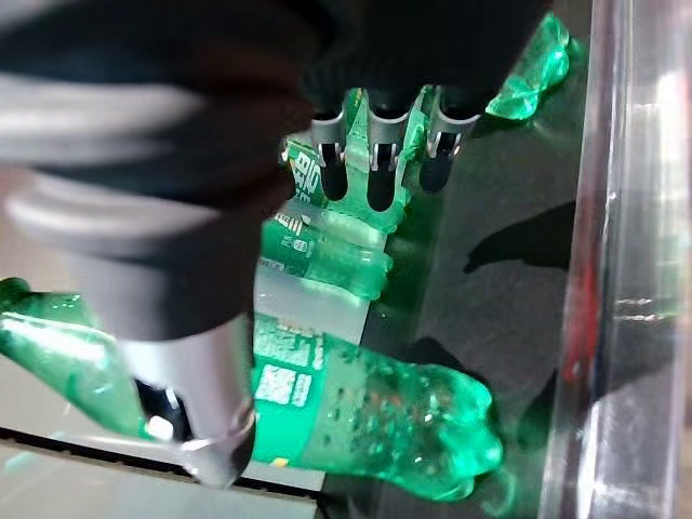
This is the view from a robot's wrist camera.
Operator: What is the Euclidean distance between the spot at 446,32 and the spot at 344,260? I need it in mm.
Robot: 291
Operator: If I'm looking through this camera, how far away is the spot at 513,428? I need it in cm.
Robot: 16.1
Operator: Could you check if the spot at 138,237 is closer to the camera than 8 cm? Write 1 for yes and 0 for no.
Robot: 1
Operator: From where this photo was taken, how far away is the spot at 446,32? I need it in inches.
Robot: 2.6
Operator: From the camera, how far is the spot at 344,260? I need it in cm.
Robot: 35.6
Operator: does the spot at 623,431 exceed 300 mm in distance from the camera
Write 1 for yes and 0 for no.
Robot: 0
